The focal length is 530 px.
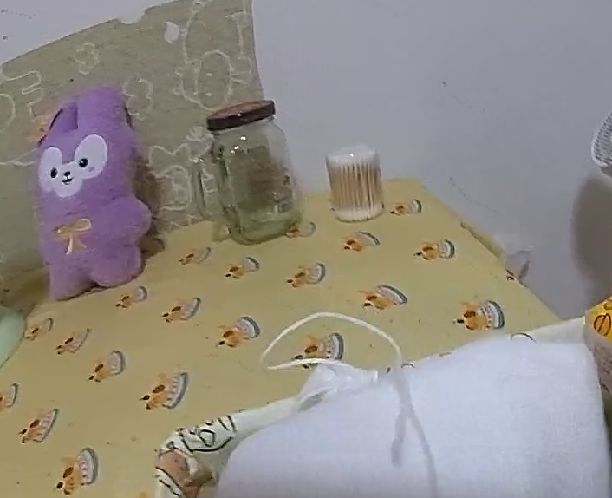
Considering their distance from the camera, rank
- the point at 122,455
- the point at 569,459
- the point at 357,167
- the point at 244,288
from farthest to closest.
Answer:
the point at 357,167 → the point at 244,288 → the point at 122,455 → the point at 569,459

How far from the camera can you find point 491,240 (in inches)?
29.14

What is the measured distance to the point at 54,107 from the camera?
1.947 ft

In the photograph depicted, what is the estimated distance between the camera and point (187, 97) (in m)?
0.62

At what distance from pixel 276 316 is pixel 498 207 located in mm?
444

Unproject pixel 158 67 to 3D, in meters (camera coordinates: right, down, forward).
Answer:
(-0.185, -0.220, 0.602)

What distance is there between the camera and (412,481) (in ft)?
0.29

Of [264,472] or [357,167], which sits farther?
[357,167]

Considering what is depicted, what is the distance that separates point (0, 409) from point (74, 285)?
0.18m

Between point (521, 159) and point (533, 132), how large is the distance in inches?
1.71

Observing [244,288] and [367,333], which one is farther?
[244,288]

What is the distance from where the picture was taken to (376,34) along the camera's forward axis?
24.52 inches

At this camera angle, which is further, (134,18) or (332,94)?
(332,94)

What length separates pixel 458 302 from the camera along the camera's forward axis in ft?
1.28

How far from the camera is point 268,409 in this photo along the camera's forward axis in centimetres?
17.4

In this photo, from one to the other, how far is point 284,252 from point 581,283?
21.81 inches

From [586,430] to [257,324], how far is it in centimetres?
34.5

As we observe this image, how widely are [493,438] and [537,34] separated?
69.3 cm

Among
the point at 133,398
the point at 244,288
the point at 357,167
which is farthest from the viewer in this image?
the point at 357,167

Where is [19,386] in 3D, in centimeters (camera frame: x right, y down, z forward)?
(-27.1, 10.4, 43.1)

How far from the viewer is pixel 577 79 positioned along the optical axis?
0.67 meters

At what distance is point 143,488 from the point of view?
28.9 centimetres

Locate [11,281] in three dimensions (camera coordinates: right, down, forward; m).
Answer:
(-0.406, 0.019, 0.651)
